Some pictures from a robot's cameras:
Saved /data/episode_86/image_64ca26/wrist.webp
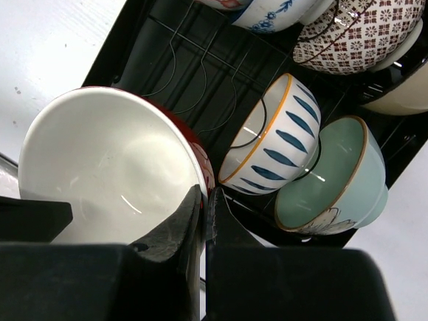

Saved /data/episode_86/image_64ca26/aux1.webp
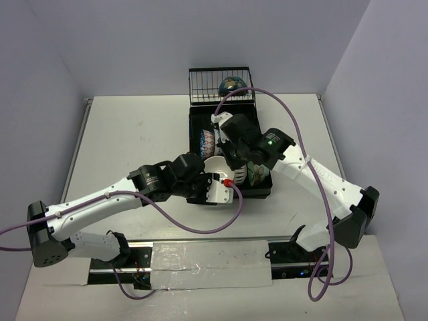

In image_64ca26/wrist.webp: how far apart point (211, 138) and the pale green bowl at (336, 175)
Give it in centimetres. They're about 13.9 cm apart.
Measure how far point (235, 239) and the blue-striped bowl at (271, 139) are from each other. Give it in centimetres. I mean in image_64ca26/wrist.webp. It comes to 13.4 cm.
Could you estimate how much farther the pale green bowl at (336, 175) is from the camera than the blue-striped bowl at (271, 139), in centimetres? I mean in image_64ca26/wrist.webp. 7.2 cm.
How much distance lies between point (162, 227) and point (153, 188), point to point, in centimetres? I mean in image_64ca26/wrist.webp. The distance is about 11.5 cm.
